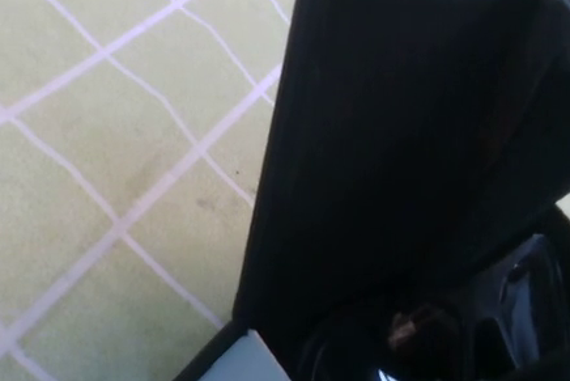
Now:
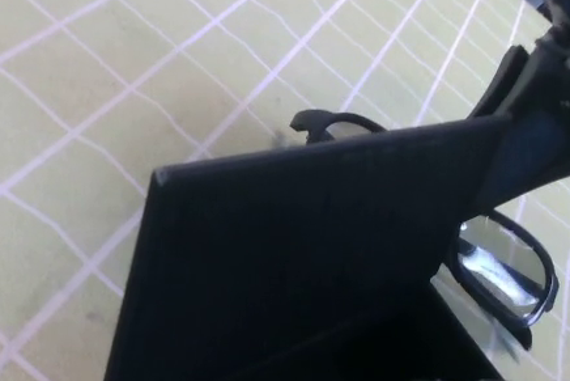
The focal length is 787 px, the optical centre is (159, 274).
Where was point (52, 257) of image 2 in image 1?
[160, 133]
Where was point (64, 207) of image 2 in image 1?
[170, 82]
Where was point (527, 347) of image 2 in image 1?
out of view
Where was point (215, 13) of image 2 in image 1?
out of view
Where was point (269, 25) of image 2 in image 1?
out of view
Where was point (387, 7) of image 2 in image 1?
out of view
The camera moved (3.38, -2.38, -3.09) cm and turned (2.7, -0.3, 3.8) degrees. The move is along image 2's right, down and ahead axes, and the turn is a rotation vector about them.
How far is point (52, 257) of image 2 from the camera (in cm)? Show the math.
Match in image 1: (160, 133)
Lens distortion: small
Without the rotation = (160, 133) rotated by (-2.7, 0.3, -3.8) degrees = (156, 171)
Parallax in x = 156 - 52 = 104 px
Pixels from centre = 156 - 159 = -3 px
Depth = (focal length · move right - pixels from centre · move ahead) / parallax = (787 · 3.38 - (-3) · (-3.09)) / 104 = (2660.06 - 9.27) / 104 = 2650.79 / 104 = 25.5 cm
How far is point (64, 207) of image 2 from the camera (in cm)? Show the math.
Match in image 1: (170, 82)
Lens distortion: small
Without the rotation = (170, 82) rotated by (-2.7, 0.3, -3.8) degrees = (163, 120)
Parallax in x = 163 - 64 = 99 px
Pixels from centre = 163 - 159 = 4 px
Depth = (focal length · move right - pixels from centre · move ahead) / parallax = (787 · 3.38 - 4 · (-3.09)) / 99 = (2660.06 - (-12.36)) / 99 = 2672.42 / 99 = 27.0 cm
